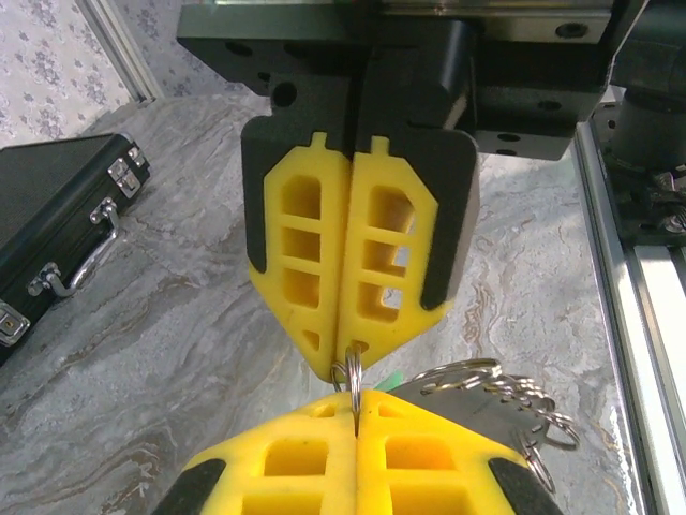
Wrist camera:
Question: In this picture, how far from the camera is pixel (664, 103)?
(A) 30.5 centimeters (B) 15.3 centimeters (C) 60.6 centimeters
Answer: (A)

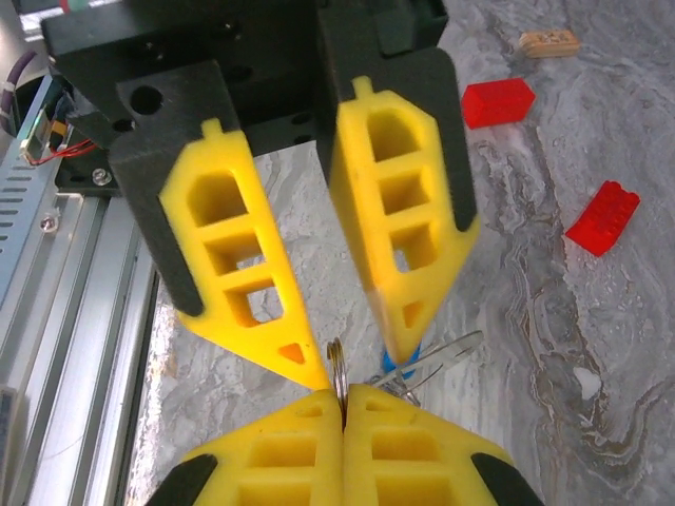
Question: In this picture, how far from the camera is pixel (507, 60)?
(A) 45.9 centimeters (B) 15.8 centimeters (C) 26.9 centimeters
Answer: (A)

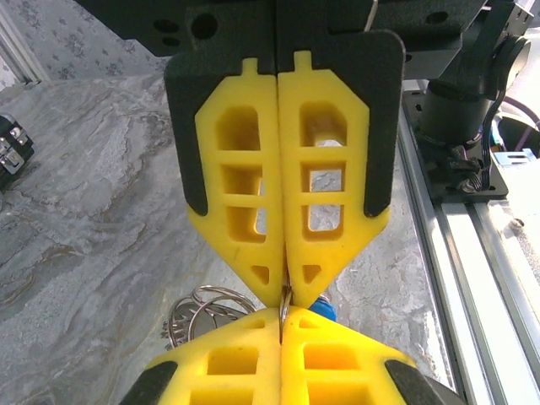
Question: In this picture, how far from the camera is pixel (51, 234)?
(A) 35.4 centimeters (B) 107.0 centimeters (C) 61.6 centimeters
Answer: (A)

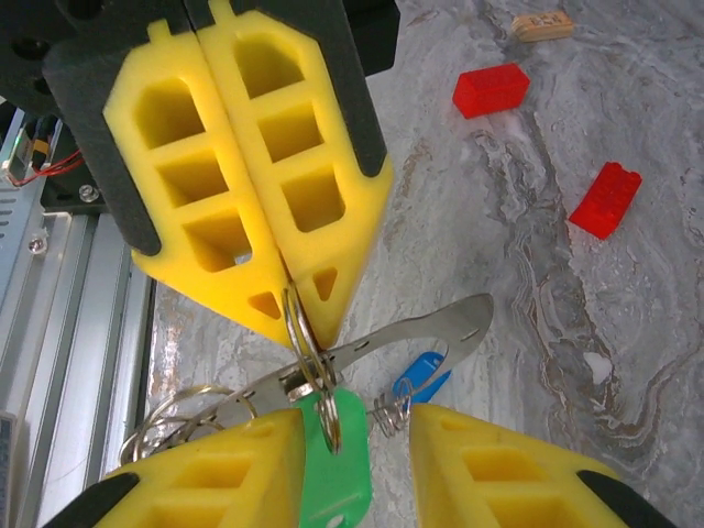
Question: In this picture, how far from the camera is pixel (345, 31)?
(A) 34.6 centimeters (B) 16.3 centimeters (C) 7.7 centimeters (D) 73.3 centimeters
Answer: (C)

